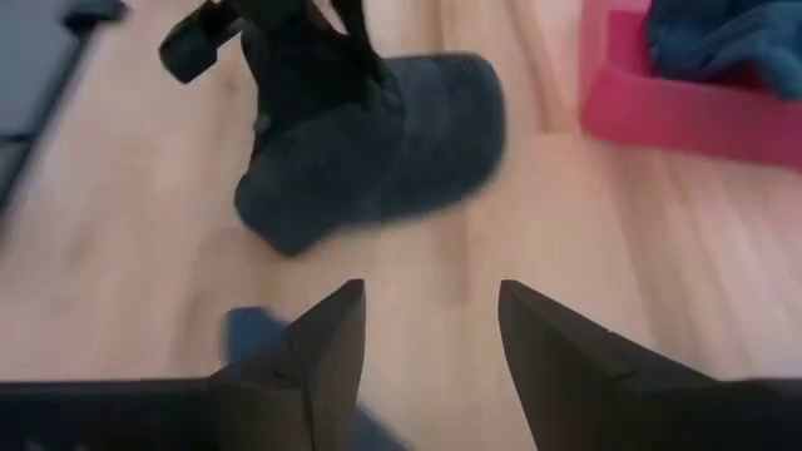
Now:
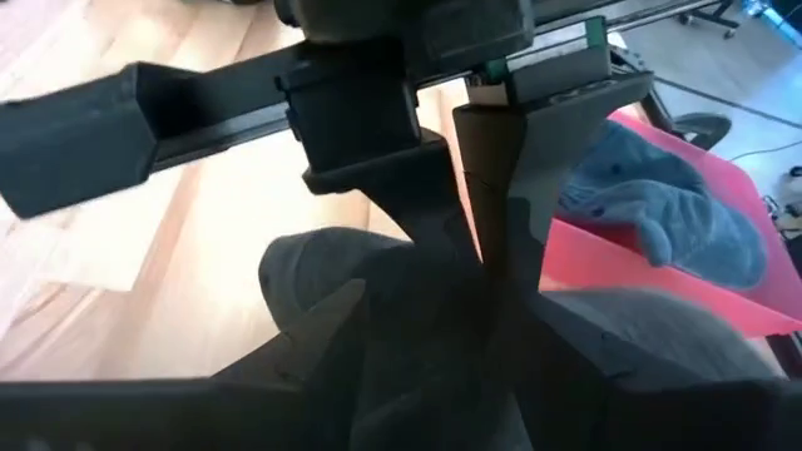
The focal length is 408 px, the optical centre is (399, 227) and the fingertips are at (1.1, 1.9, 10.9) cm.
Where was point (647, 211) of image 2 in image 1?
[770, 38]
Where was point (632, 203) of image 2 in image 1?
[750, 36]
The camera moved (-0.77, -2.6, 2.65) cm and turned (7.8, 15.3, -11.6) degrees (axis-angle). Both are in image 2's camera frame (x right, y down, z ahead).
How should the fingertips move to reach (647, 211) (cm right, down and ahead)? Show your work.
In image 1: (770, 38)
Lens distortion: small
Without the rotation = (770, 38) rotated by (-7.8, -15.3, 11.6) degrees = (616, 179)
Parallax in y = 179 - 211 = -32 px
Pixels from centre = 179 - 227 = -48 px
Depth = (focal length · move down - pixels from centre · move ahead) / parallax = (408 · (-2.6) - (-48) · 2.65) / (-32) = (-1060.8 - (-127.2)) / (-32) = -933.6 / (-32) = 29.2 cm
Right of the camera ≈ 17.9 cm
Down from the camera ≈ -1.2 cm
Offset = (right, down, depth) - fingertips = (17.9, -1.2, 29.2) - (1.1, 1.9, 10.9) = (16.8, -3.1, 18.3) cm
Between the fingers? no
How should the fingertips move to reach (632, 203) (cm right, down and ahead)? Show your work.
In image 1: (750, 36)
Lens distortion: small
Without the rotation = (750, 36) rotated by (-7.8, -15.3, 11.6) degrees = (603, 174)
Parallax in x = 603 - 632 = -29 px
Pixels from centre = 603 - 399 = 204 px
Depth = (focal length · move right - pixels from centre · move ahead) / parallax = (408 · (-0.77) - 204 · 2.65) / (-29) = (-314.16 - 540.6) / (-29) = -854.76 / (-29) = 29.5 cm
Right of the camera ≈ 17.0 cm
Down from the camera ≈ -1.7 cm
Offset = (right, down, depth) - fingertips = (17.0, -1.7, 29.5) - (1.1, 1.9, 10.9) = (15.9, -3.6, 18.6) cm
Between the fingers? no
